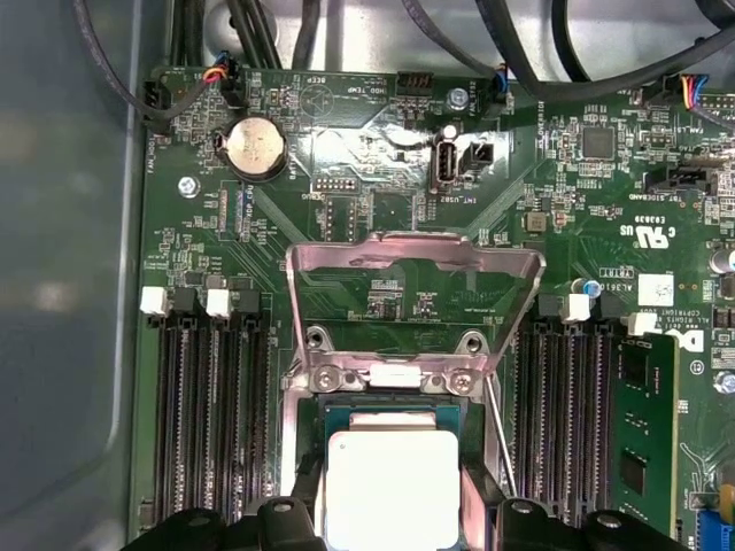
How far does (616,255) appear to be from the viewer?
6.52 inches

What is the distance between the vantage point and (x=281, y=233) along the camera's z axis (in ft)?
0.53

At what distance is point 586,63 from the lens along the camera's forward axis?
18.0cm

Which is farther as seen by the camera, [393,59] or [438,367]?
[393,59]

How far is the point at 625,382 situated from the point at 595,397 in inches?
0.47

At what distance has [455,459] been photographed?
0.15 meters

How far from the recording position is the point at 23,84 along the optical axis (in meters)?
0.11

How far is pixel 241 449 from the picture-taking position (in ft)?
0.52

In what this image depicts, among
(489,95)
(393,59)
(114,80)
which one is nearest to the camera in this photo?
(114,80)

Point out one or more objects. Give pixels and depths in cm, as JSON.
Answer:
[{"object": "socket", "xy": [308, 427], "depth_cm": 16.0}, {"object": "cpu", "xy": [391, 488], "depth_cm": 14.2}, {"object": "green memory stick", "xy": [643, 426], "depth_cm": 14.3}, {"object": "thin metal rod", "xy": [504, 452], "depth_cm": 16.1}]

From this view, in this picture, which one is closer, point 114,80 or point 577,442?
point 114,80

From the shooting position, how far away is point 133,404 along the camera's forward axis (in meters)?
0.16

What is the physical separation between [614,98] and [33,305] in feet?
0.65

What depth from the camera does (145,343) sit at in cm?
15.8

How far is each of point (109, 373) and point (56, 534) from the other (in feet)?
0.15

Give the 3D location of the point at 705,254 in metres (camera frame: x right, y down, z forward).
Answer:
(0.125, -0.010, 0.166)

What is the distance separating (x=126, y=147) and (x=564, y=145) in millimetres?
155

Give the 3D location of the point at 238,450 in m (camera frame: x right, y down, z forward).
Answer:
(-0.045, 0.059, 0.159)
